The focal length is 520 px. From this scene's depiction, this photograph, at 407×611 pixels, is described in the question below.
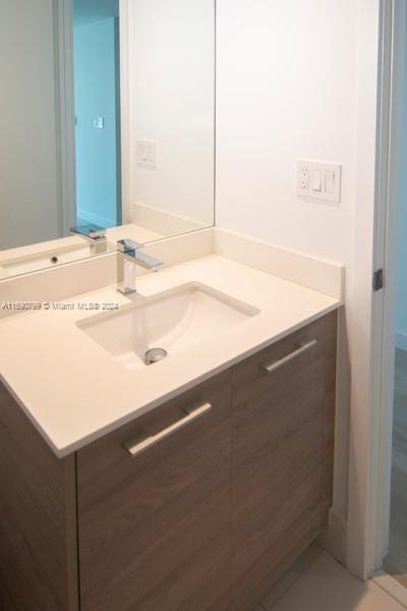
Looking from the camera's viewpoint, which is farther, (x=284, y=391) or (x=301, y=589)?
(x=301, y=589)

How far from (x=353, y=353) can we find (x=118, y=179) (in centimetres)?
87

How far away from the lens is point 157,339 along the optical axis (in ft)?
4.95

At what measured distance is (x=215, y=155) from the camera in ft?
5.81

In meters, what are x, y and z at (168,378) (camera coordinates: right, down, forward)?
(-0.07, 0.15, 1.06)

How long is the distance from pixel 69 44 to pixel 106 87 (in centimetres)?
16

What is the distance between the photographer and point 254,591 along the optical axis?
1.38 meters

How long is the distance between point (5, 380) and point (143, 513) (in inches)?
15.2

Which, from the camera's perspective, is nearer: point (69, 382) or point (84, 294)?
point (69, 382)

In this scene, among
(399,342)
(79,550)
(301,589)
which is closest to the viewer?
(79,550)

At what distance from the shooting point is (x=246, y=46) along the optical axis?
1566mm

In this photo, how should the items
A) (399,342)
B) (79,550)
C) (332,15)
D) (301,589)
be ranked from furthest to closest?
(399,342) → (301,589) → (332,15) → (79,550)

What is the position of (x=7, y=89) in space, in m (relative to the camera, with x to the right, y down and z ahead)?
(-0.47, -0.52, 1.25)

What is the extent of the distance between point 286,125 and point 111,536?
3.81 feet

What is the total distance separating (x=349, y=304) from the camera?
1.46 meters

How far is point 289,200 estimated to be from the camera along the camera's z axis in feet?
5.09

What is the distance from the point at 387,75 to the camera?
50.3 inches

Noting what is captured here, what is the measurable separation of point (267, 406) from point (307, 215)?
1.88 ft

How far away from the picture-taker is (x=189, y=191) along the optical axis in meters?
1.81

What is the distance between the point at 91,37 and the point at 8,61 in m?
0.26

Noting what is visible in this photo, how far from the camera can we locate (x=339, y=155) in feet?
4.55

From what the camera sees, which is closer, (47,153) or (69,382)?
(69,382)

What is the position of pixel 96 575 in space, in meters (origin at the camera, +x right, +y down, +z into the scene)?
(-0.20, 0.50, 0.97)
